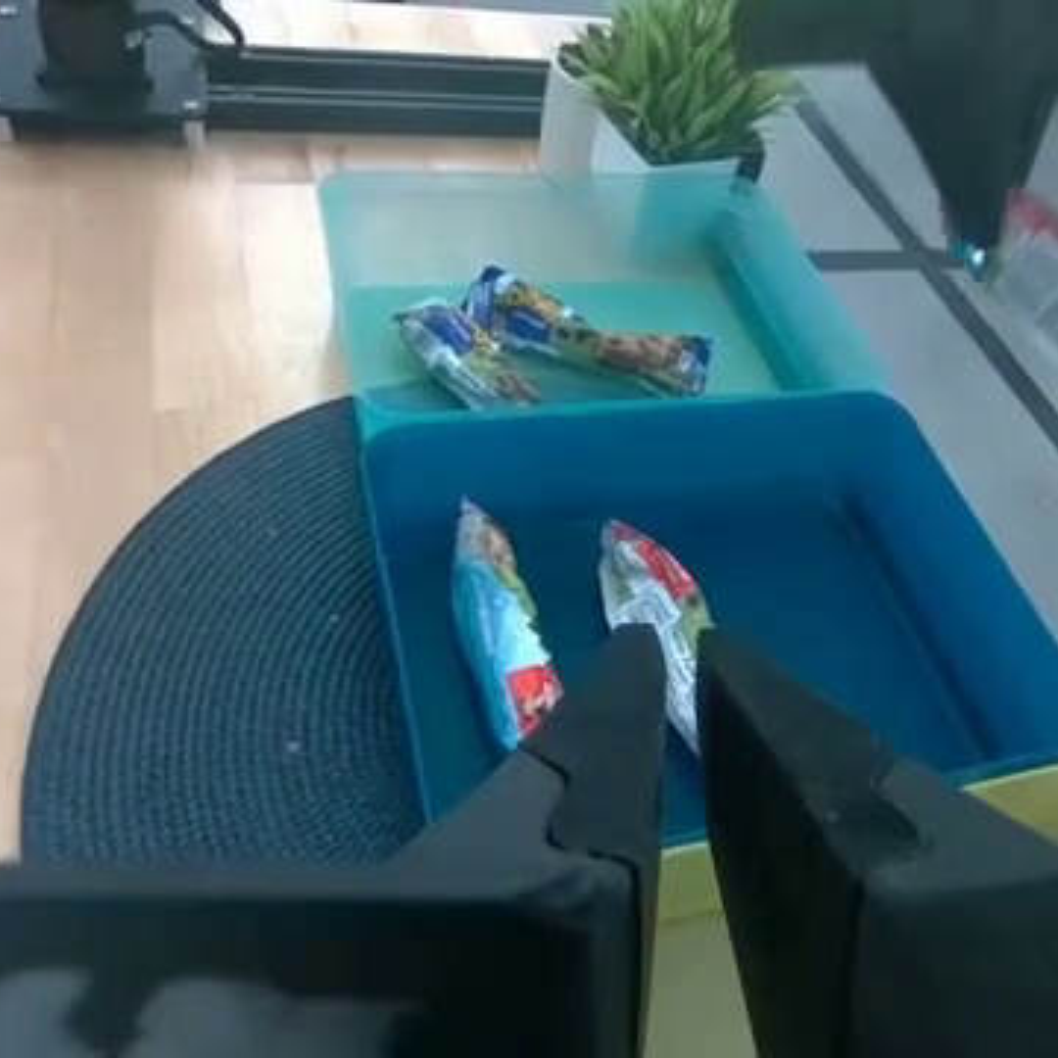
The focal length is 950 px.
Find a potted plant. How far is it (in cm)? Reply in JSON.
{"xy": [656, 104], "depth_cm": 54.1}
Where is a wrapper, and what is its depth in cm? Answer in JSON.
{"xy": [518, 312], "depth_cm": 52.1}
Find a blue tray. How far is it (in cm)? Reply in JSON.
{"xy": [786, 489], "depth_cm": 49.5}
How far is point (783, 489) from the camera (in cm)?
49.5
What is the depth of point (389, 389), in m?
0.499
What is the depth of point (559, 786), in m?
0.068
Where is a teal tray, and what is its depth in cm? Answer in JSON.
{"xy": [662, 251], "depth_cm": 60.8}
